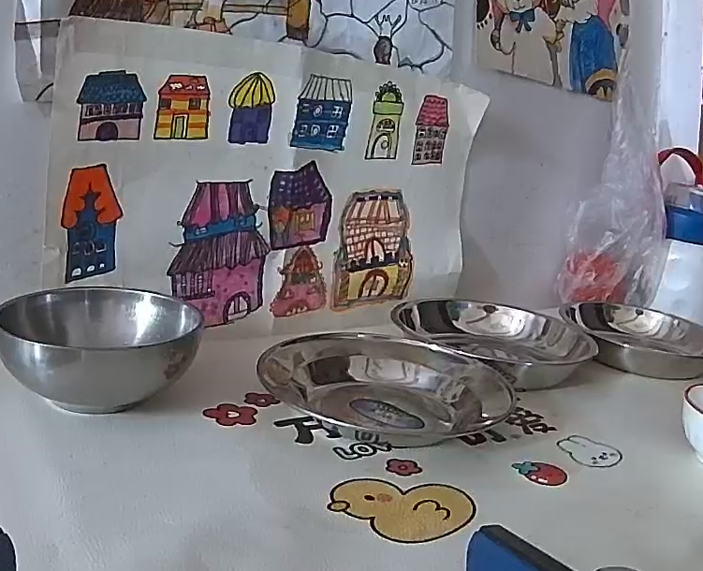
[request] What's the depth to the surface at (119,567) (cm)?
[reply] 24.1 cm
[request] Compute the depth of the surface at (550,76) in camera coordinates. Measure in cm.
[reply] 67.8 cm
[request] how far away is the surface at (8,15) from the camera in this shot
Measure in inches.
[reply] 15.1 in
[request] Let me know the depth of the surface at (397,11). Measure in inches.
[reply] 21.8 in
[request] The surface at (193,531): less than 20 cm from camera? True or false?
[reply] False
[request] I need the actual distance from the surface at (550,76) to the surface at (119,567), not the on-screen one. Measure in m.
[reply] 0.618 m
